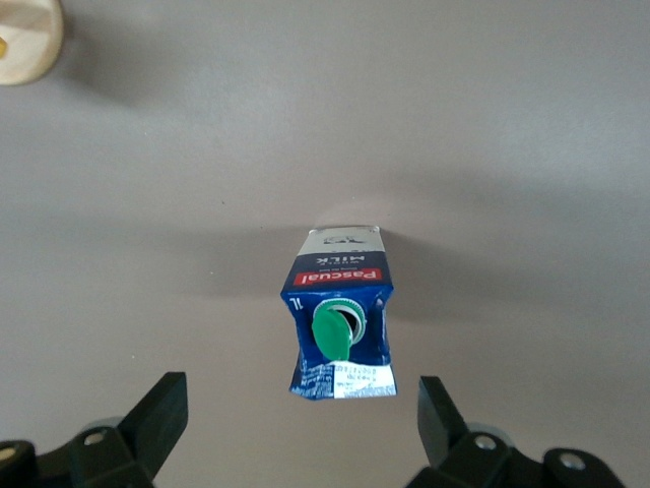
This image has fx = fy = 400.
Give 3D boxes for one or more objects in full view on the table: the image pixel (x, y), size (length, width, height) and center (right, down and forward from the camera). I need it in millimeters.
blue milk carton: [338, 287]; [73, 69, 213]; [16, 37, 332] mm

